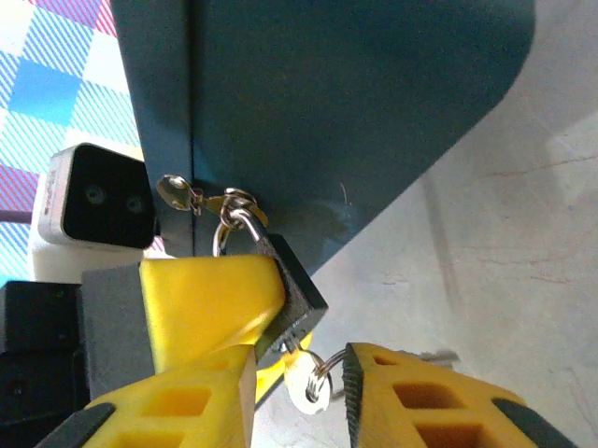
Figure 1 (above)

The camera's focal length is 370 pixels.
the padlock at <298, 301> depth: 99 mm.
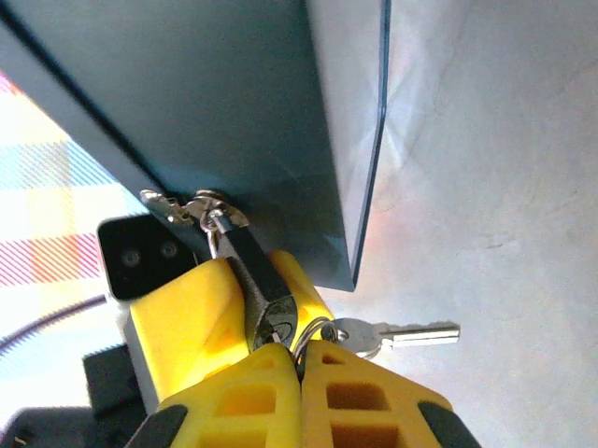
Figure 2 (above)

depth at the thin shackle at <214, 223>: 116 mm.
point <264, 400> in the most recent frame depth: 71 mm.
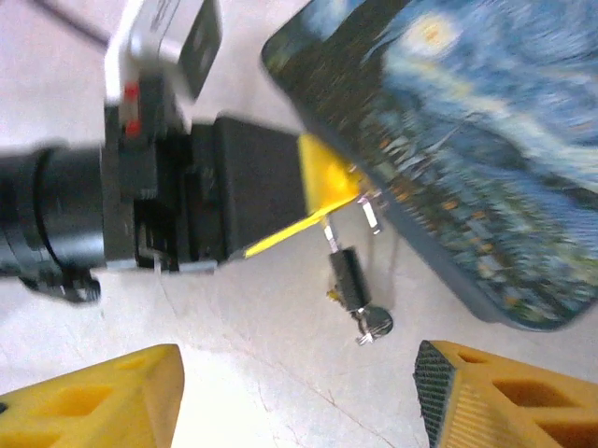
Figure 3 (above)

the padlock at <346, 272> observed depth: 186 mm.
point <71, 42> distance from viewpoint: 348 mm.
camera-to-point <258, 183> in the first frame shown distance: 109 mm.
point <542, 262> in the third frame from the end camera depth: 110 mm.
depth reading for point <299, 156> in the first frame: 93 mm.
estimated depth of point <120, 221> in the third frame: 116 mm.
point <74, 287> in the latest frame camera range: 153 mm.
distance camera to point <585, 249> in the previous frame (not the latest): 99 mm.
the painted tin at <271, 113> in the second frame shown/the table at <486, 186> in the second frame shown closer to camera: The painted tin.
